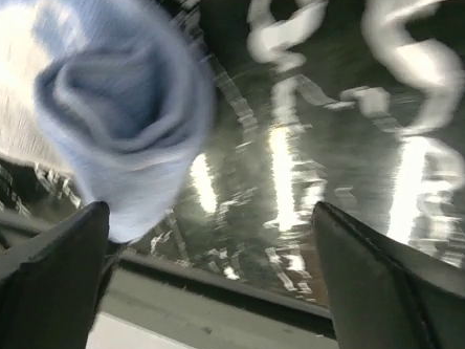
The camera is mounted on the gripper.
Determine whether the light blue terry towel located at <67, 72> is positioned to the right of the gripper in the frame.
No.
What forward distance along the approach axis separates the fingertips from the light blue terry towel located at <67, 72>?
Approx. 2.9 centimetres.
